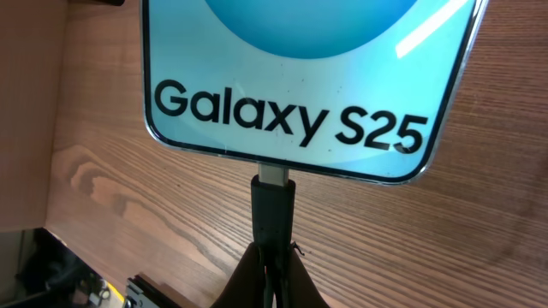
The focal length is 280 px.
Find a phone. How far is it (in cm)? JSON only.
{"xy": [303, 85], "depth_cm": 6.1}
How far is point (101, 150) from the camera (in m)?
0.554
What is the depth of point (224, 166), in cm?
38.3
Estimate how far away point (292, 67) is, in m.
0.061
